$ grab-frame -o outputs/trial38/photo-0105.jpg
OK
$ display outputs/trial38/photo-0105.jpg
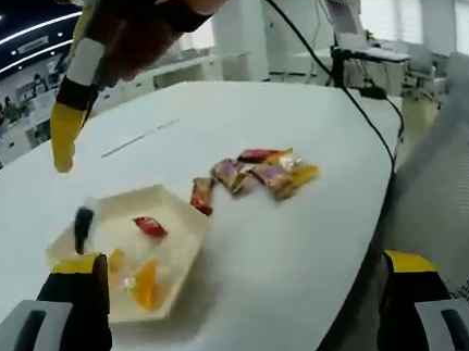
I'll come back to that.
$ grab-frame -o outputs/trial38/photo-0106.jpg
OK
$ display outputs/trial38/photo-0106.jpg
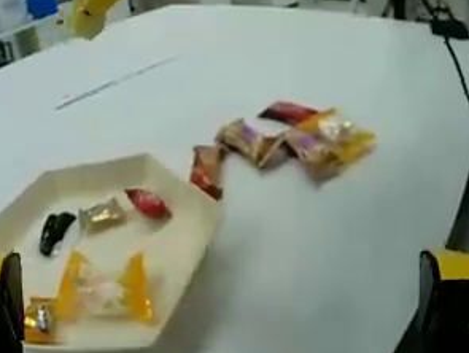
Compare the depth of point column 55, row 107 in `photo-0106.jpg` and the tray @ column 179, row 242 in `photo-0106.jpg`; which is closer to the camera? The tray @ column 179, row 242 in `photo-0106.jpg`
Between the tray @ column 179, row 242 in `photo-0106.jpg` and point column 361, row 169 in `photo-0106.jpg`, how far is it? 183 millimetres
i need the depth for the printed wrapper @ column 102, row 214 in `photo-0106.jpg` 281 millimetres
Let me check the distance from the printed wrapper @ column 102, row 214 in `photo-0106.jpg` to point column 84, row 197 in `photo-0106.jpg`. 46 millimetres
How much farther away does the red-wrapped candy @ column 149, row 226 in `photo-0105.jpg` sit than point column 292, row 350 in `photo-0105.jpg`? 116 millimetres
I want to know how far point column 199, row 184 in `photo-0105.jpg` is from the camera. 337 millimetres
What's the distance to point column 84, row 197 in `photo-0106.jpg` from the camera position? 313 millimetres
